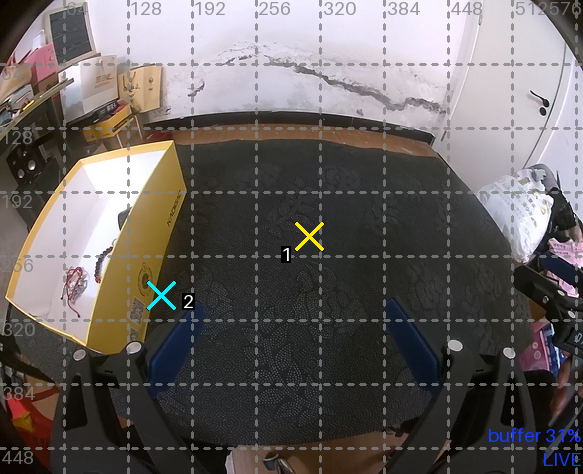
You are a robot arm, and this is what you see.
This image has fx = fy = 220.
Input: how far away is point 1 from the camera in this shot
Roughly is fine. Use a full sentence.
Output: Looking through the camera, point 1 is about 33 cm away.
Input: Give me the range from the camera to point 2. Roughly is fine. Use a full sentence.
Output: From where the picture was taken, point 2 is about 25 cm away.
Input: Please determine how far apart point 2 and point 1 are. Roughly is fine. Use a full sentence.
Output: The 3D distance between point 2 and point 1 comes to 23 cm.
